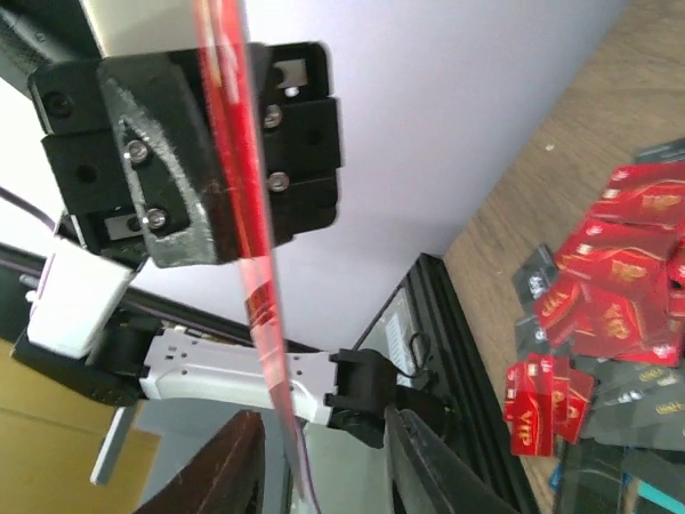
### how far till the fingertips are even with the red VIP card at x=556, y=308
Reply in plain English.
The gripper's remaining advance to be level with the red VIP card at x=556, y=308 is 28.3 cm.

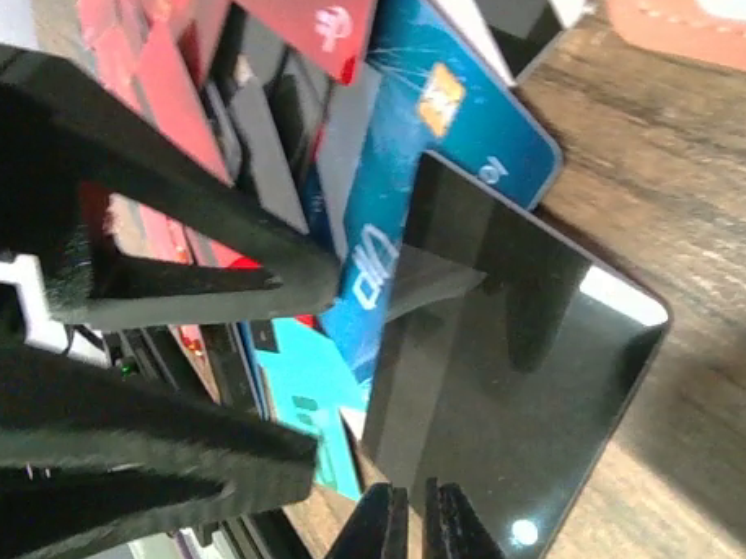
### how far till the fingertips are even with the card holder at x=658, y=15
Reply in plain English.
The gripper's remaining advance to be level with the card holder at x=658, y=15 is 1.2 cm.

